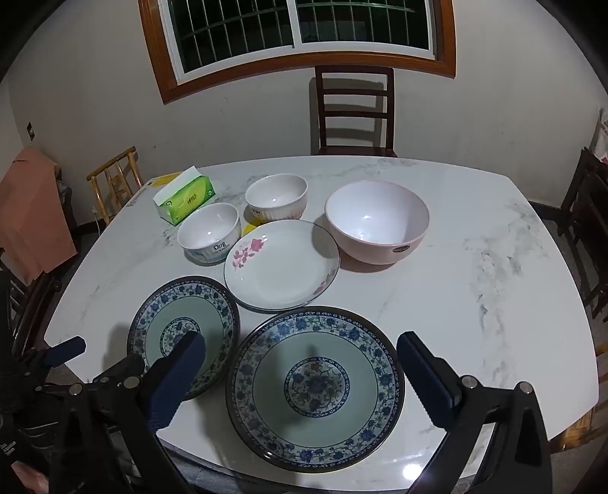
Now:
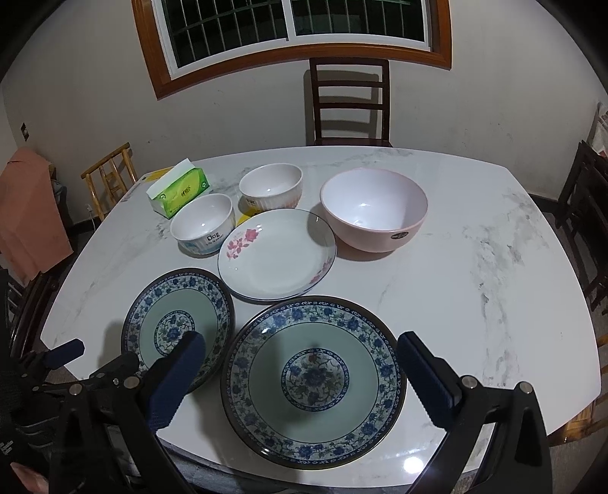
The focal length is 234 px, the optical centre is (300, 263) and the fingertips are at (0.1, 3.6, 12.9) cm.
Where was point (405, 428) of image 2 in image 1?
[404, 434]
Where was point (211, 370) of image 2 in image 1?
[217, 376]
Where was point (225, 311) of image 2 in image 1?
[231, 320]
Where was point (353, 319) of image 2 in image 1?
[354, 329]
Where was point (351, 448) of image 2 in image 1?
[350, 452]
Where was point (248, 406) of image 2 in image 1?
[251, 411]
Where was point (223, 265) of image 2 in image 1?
[229, 275]
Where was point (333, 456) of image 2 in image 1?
[332, 460]
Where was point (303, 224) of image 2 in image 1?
[308, 235]
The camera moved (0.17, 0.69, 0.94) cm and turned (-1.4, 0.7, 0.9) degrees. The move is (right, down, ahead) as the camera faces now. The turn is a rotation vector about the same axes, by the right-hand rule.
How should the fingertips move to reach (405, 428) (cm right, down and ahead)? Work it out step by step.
In image 1: (404, 434)
Lens distortion: too large to triangulate
Depth by eye ≈ 18.0 cm
Right of the camera ≈ 11.0 cm
Down from the camera ≈ 17.3 cm
Offset = (right, down, depth) - fingertips = (11.0, 17.3, 18.0) - (0.1, 3.6, 12.9) = (10.9, 13.7, 5.1) cm
Would the fingertips close on that exact spot? no
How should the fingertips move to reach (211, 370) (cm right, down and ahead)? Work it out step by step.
In image 1: (217, 376)
Lens distortion: too large to triangulate
Depth by eye ≈ 22.9 cm
Right of the camera ≈ -9.9 cm
Down from the camera ≈ 12.0 cm
Offset = (right, down, depth) - fingertips = (-9.9, 12.0, 22.9) - (0.1, 3.6, 12.9) = (-10.0, 8.4, 10.0) cm
Would the fingertips close on that exact spot? no
